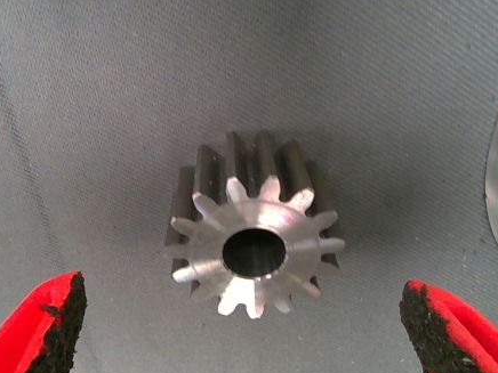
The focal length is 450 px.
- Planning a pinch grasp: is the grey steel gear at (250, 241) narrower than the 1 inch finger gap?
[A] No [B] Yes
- A
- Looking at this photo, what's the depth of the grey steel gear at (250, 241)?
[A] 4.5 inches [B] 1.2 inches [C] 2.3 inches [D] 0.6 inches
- A
